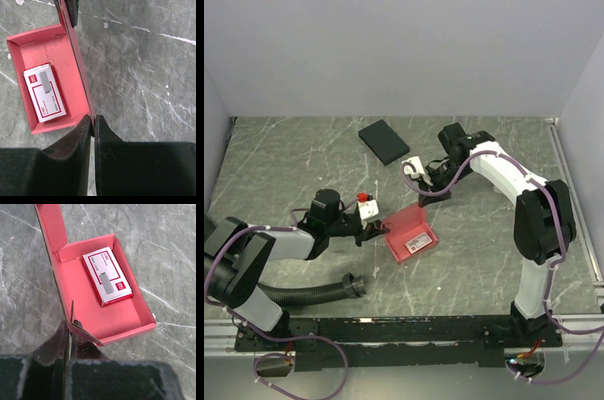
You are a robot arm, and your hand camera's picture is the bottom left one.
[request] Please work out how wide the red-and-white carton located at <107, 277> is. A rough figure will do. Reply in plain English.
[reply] Measured across, the red-and-white carton located at <107, 277> comes to 0.04 meters.
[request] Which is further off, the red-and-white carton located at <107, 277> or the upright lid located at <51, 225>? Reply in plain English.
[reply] From the camera's viewpoint, the farther of the red-and-white carton located at <107, 277> and the upright lid located at <51, 225> is the red-and-white carton.
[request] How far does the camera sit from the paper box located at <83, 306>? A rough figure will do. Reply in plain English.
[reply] The z-distance from the camera to the paper box located at <83, 306> is 0.22 meters.
